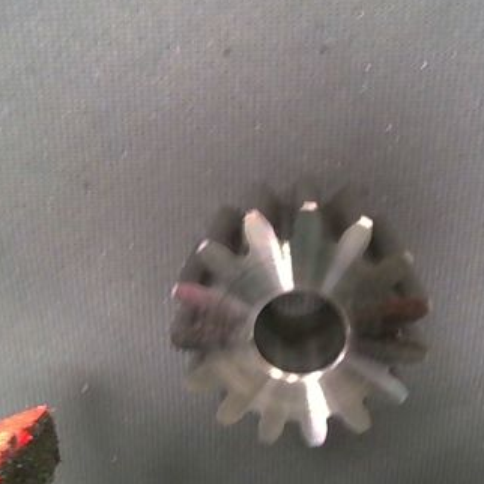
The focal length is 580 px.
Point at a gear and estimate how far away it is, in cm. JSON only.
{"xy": [296, 320], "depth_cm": 10.5}
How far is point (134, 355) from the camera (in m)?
0.121
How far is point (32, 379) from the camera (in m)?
0.123
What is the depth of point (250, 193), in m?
0.109
